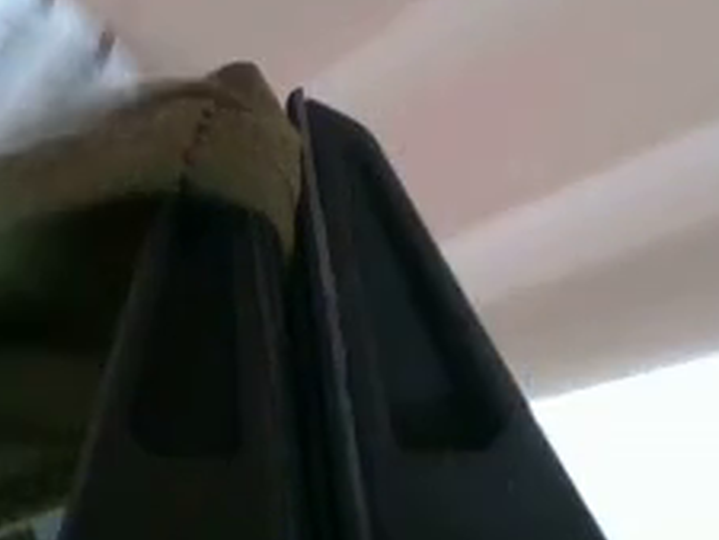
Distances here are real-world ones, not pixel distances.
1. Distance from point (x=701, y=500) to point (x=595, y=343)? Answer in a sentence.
My estimate is 130 mm.
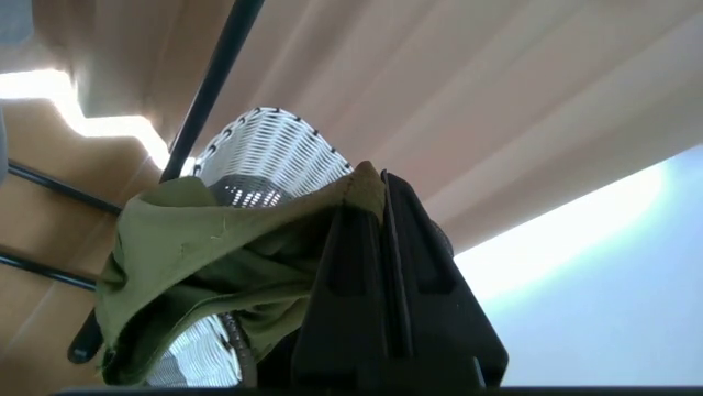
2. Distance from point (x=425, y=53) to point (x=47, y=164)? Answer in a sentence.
My estimate is 749 mm.
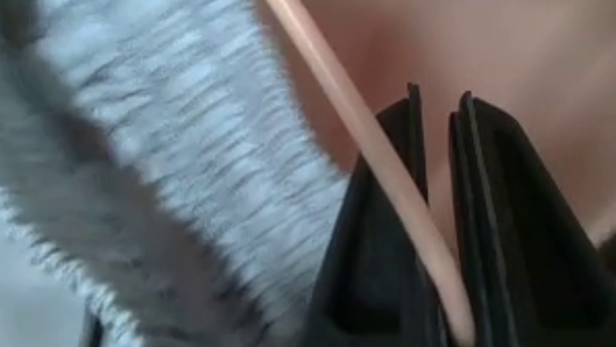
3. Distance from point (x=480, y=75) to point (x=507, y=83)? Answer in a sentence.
My estimate is 25 mm.
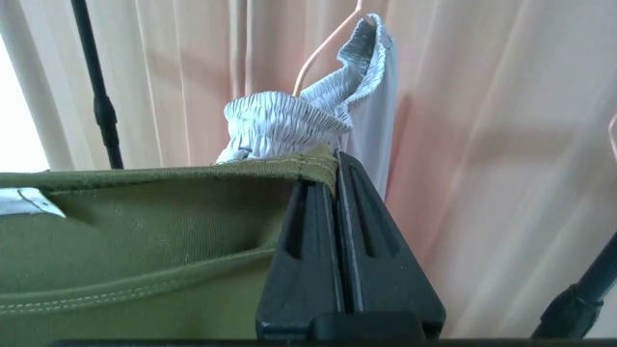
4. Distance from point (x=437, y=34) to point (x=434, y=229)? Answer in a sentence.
My estimate is 360 mm.
